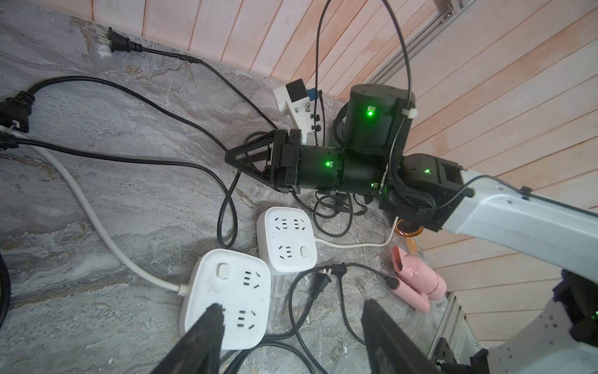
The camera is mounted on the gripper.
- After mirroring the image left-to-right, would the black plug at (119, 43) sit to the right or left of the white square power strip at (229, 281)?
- right
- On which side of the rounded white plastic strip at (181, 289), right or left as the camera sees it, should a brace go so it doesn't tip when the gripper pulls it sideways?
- right
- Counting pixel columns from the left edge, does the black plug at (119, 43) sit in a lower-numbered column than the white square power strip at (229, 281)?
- yes
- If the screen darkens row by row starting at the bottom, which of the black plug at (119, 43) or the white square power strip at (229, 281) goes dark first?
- the white square power strip
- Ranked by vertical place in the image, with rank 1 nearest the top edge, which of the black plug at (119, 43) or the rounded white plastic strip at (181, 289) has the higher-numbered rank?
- the rounded white plastic strip
